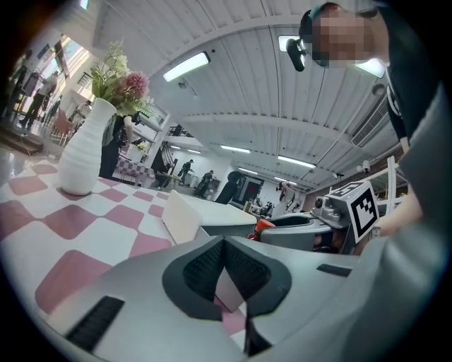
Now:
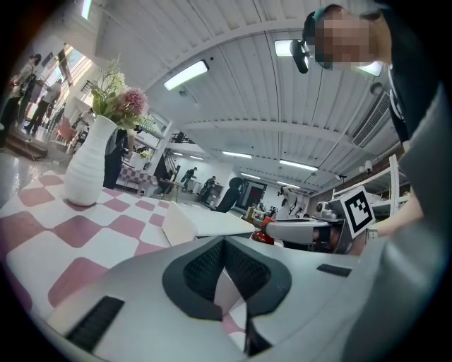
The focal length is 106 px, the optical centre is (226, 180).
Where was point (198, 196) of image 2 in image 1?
[196, 190]
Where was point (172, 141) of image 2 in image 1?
[170, 134]
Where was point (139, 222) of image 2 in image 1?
[137, 212]
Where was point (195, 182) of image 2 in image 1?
[192, 176]
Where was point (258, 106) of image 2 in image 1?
[258, 100]
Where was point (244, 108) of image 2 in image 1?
[244, 102]
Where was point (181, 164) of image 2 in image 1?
[178, 157]
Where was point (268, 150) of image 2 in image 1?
[266, 145]
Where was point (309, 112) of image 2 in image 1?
[310, 109]
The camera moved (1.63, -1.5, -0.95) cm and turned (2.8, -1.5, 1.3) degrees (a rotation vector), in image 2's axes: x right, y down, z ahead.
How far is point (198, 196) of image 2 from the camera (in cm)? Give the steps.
Match in image 1: (196, 190)
Lens distortion: small
Corrected for the turn = (196, 190) rotated by (-2.8, 1.5, -1.3) degrees = (199, 196)
Shift in x = 199 - 198 = 1 px, too small to triangulate
Estimated depth ≈ 524.3 cm
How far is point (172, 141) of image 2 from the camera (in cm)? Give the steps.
Match in image 1: (170, 134)
Lens distortion: too large to triangulate
Estimated depth ≈ 564.2 cm
